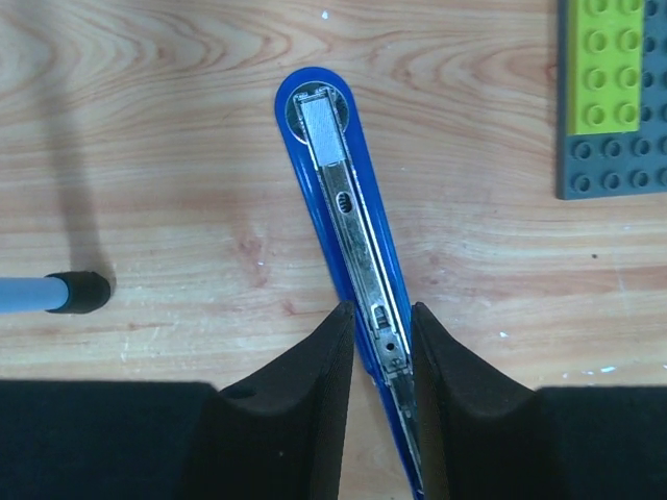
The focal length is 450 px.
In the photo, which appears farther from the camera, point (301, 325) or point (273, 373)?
point (301, 325)

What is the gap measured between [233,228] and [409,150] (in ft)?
0.305

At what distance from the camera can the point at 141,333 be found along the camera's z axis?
0.763 feet

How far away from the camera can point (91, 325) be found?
0.231m

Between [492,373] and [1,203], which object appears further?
[1,203]

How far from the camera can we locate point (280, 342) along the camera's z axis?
0.772 feet

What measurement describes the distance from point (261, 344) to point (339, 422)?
0.150m

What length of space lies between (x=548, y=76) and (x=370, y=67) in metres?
0.089

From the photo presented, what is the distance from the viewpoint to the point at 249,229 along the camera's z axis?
22.4cm

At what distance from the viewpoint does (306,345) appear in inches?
4.13

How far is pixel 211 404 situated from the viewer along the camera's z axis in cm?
3.5

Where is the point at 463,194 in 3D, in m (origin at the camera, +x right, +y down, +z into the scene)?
(0.066, -0.028, 0.223)

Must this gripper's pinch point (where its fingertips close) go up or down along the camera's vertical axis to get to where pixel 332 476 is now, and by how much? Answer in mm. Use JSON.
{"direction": "down", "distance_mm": 21}

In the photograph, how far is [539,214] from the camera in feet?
0.740

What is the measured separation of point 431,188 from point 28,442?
206 mm

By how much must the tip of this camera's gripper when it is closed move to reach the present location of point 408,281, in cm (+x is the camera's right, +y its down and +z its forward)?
(2.3, -0.4, 8.2)

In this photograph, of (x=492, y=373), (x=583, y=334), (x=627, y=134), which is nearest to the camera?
(x=492, y=373)

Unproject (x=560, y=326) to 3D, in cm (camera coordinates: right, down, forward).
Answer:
(12.7, 4.3, 23.8)

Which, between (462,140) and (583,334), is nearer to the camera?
(462,140)

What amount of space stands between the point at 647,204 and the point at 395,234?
0.140 meters

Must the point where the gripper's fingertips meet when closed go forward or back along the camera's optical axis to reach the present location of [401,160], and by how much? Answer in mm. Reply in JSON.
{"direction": "forward", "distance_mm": 71}

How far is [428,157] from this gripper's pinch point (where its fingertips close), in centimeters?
10.1

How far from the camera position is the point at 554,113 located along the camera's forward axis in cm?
21.6

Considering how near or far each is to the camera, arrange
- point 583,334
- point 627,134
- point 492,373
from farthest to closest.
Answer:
point 583,334
point 627,134
point 492,373

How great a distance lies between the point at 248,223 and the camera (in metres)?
0.223

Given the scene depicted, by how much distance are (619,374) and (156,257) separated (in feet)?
0.857

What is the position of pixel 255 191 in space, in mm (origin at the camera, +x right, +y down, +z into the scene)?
(-36, -28, 220)
